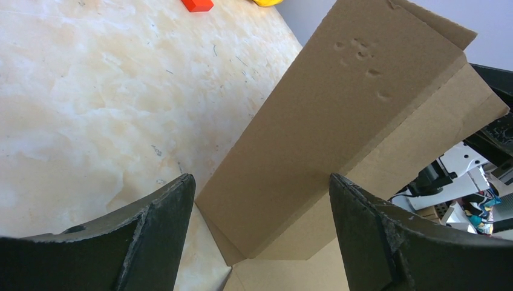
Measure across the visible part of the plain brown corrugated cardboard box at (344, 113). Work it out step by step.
Real span ≈ 19.2 cm
Opposite edges: (204, 217), (462, 27)
Span in the image = √((462 - 204)² + (217 - 27)²) = 320 px
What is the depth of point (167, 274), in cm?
10.6
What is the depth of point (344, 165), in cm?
14.5
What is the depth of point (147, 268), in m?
0.09
